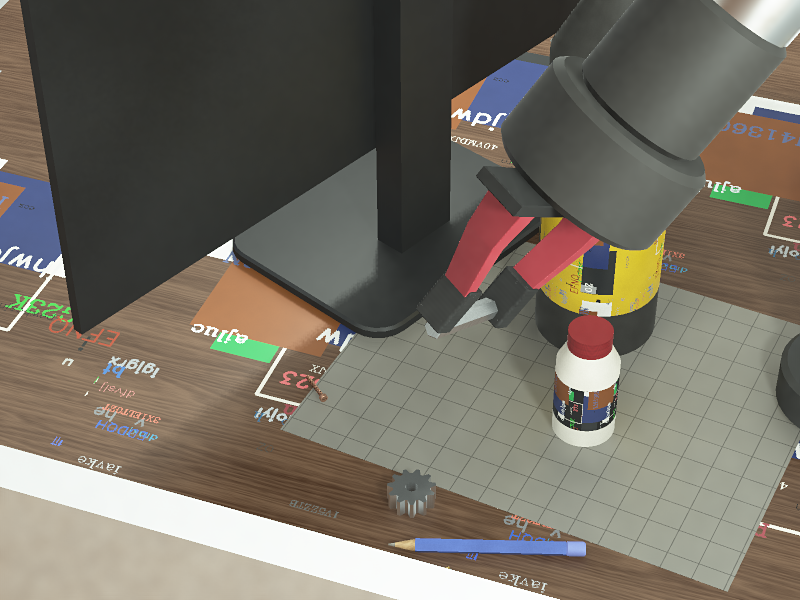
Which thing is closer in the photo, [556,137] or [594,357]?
[556,137]

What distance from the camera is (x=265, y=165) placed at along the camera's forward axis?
1241 millimetres

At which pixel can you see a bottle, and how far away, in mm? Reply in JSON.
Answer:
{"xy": [586, 383], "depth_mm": 1190}

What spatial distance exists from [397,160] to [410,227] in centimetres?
6.7

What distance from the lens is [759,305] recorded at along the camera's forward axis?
1339 millimetres

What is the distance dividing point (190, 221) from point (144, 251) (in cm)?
4.1

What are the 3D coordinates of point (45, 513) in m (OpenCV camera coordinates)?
(-0.137, 0.083, 0.700)

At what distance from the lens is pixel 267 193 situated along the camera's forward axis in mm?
1256

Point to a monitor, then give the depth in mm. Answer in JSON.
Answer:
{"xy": [261, 130], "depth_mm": 1220}

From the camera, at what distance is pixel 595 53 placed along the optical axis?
0.716 metres

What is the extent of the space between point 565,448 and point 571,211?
54.0 centimetres

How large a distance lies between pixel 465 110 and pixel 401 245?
8.34 inches

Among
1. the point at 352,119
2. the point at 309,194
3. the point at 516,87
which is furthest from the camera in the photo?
the point at 516,87

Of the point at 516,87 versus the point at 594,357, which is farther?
the point at 516,87

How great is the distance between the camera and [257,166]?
48.60 inches

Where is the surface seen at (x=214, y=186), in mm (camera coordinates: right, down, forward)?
(-124, -76, 1209)

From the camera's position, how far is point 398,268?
1358 millimetres

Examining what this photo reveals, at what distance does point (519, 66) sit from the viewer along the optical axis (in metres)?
1.583

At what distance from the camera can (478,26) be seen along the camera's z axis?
1.360 metres
